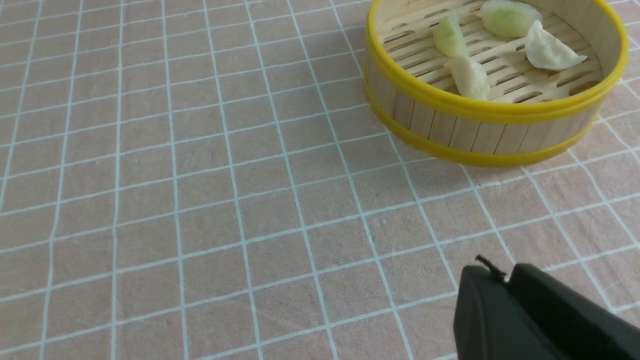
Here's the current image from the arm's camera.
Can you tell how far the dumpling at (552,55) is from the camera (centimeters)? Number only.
39.8
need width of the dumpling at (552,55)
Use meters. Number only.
0.030
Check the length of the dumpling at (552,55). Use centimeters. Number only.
4.6
